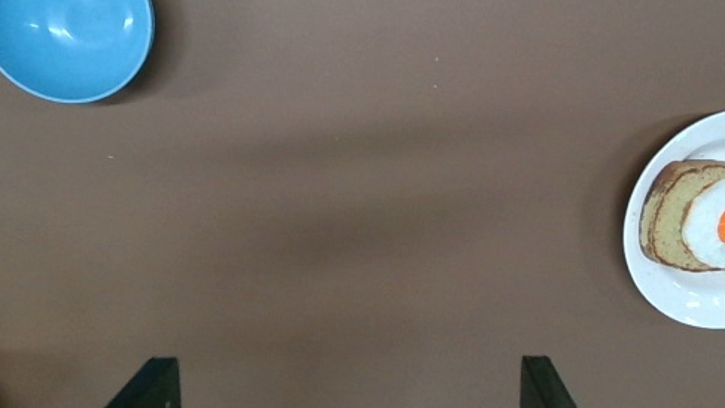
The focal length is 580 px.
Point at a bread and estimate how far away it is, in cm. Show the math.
Location: (679, 182)
Opposite edges: (708, 270), (719, 160)
Apparent size = √((719 − 708)² + (270 − 160)²) = 111 px
Physical size ≈ 10.8 cm
Depth = focal length × physical size / apparent size = 580 × 10.8 / 111 = 56.4 cm
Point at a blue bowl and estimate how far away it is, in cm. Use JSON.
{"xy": [61, 9], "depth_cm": 48.1}
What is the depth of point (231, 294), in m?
0.56
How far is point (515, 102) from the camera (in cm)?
53.6
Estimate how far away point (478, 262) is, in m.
0.57
